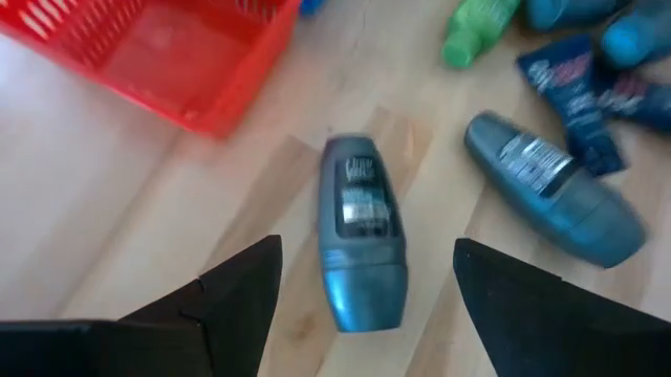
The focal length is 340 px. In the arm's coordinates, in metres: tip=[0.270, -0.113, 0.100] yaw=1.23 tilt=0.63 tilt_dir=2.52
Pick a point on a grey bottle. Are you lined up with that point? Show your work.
Grey bottle: pixel (361, 230)
Where the gripper would land, going straight down: (332, 261)
Gap right in the picture: about 0.015 m
Gap up in the picture: about 0.016 m
Picture right, in the arm's axes = (cos(yaw), sin(yaw)) = (cos(1.23), sin(1.23)) = (0.334, 0.942)
Picture up, in the arm's axes = (-sin(yaw), cos(yaw)) = (-0.942, 0.334)
Move = gap right * picture right + gap up * picture up = 0.015 * (0.334, 0.942) + 0.016 * (-0.942, 0.334) = (-0.010, 0.019) m
Target = tip + move = (0.270, -0.113) + (-0.010, 0.019) = (0.260, -0.094) m
Distance to move = sqrt((-0.010)^2 + 0.019^2) = 0.021 m
Lined up (within 0.02 m)? 0.021 >= 0.02, so no
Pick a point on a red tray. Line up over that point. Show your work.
Red tray: pixel (167, 58)
Where the gripper would land, going straight down: (332, 261)
Gap right in the picture: about -0.102 m
Gap up in the picture: about 0.129 m
Picture right, in the arm's axes = (cos(yaw), sin(yaw)) = (cos(1.23), sin(1.23)) = (0.334, 0.942)
Picture up, in the arm's axes = (-sin(yaw), cos(yaw)) = (-0.942, 0.334)
Move = gap right * picture right + gap up * picture up = -0.102 * (0.334, 0.942) + 0.129 * (-0.942, 0.334) = (-0.156, -0.053) m
Target = tip + move = (0.270, -0.113) + (-0.156, -0.053) = (0.114, -0.166) m
Distance to move = sqrt((-0.156)^2 + (-0.053)^2) = 0.165 m
Lined up to begin with (within 0.02 m)? 0.165 >= 0.02, so no
